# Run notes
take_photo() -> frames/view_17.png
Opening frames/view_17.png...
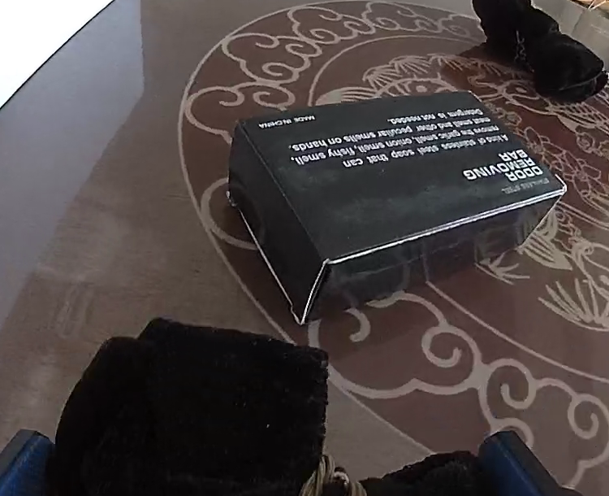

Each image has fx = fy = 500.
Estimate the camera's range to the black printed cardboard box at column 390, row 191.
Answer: Approx. 14.5 cm.
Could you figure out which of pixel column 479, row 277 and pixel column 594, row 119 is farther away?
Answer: Pixel column 594, row 119.
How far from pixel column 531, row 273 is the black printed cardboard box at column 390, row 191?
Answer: Approx. 8.1 cm.
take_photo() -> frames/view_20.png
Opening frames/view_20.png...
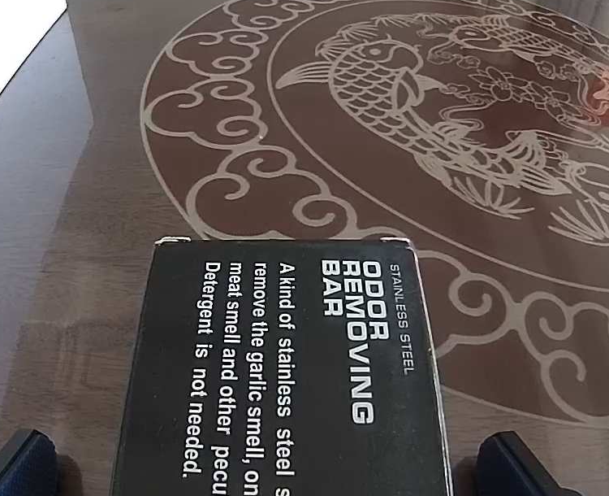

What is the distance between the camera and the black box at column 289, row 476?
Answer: Approx. 7.9 cm.
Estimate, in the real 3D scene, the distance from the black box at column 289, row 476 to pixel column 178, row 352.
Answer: Approx. 3.2 cm.
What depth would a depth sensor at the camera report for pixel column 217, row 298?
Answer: Approx. 10.2 cm.
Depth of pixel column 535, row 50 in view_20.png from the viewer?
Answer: Approx. 27.8 cm.
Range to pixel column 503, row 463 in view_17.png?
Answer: Approx. 9.7 cm.
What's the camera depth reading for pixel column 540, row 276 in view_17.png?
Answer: Approx. 18.6 cm.
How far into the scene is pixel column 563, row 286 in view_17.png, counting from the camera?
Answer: Approx. 18.4 cm.
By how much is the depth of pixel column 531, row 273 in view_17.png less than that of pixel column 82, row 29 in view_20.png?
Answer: 7.6 cm.
